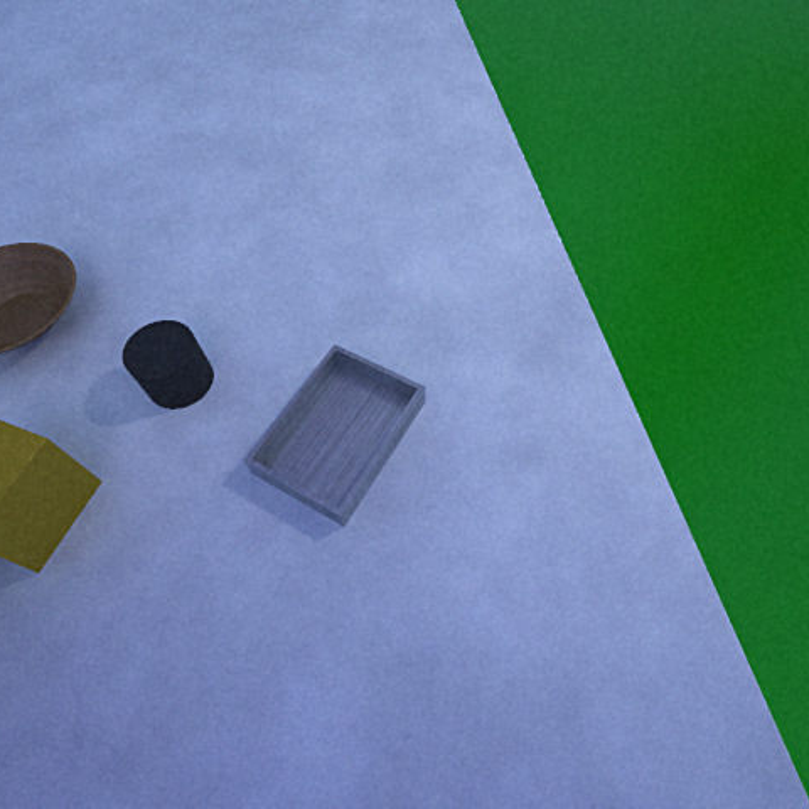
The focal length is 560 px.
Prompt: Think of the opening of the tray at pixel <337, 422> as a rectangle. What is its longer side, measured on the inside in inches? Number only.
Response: 3.0

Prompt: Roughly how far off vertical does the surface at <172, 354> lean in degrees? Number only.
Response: 90

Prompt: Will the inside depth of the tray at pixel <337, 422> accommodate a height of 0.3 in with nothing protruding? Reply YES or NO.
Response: YES

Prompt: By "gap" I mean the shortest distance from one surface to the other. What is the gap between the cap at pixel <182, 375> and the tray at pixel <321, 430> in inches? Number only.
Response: 2.1

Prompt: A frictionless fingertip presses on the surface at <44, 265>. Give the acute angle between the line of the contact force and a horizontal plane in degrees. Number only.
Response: 47

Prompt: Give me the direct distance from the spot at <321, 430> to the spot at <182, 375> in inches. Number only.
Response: 3.0

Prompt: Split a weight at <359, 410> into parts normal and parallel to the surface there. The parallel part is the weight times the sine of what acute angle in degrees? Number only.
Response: 0

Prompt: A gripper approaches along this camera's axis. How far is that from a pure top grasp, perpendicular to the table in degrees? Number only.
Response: 31

